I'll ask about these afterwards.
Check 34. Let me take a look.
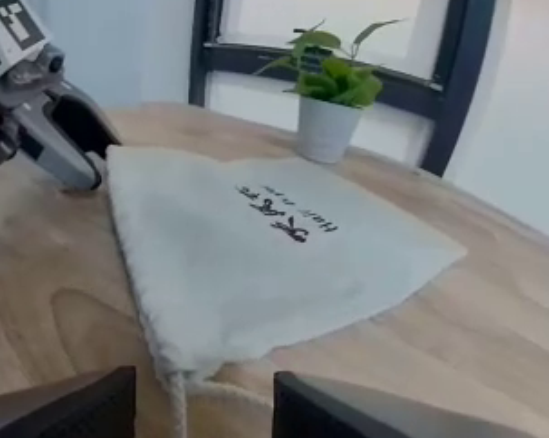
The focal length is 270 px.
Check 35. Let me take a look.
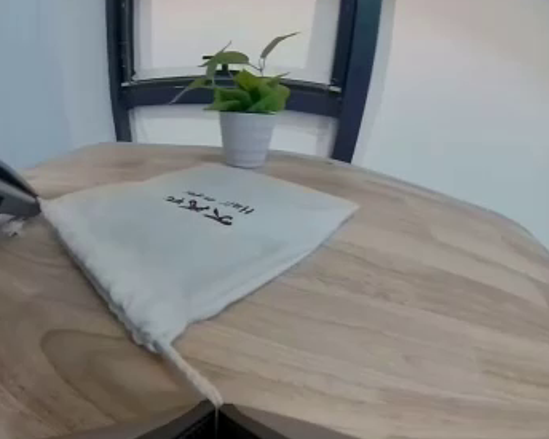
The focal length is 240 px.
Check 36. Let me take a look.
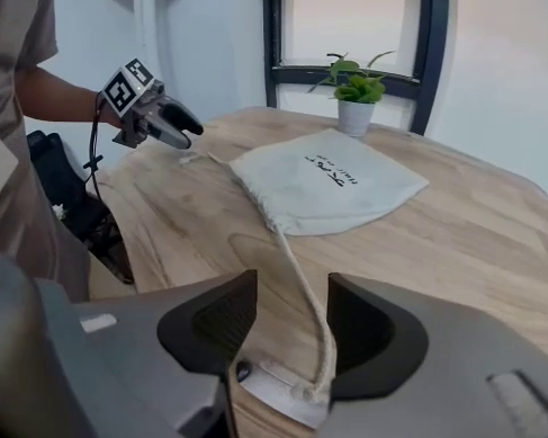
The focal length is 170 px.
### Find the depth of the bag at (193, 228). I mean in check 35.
0.213 metres, roughly.

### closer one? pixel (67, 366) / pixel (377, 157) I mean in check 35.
Closer: pixel (67, 366)

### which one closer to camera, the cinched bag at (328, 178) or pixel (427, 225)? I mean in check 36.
That would be pixel (427, 225).

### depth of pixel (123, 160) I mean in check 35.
0.478 metres from the camera.

